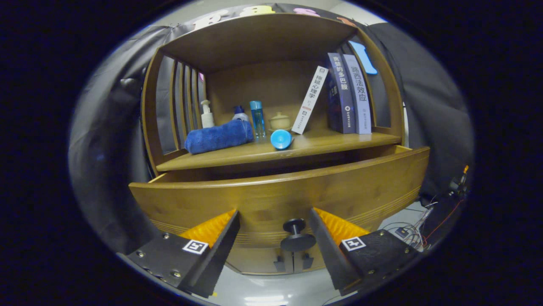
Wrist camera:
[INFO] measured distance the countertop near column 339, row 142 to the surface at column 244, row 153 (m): 0.170
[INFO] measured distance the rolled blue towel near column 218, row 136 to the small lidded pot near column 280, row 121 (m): 0.210
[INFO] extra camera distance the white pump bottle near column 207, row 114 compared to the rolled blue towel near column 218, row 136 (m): 0.128
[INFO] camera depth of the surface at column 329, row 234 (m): 0.086
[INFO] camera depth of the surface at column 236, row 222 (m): 0.126
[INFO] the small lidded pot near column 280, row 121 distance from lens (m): 0.429
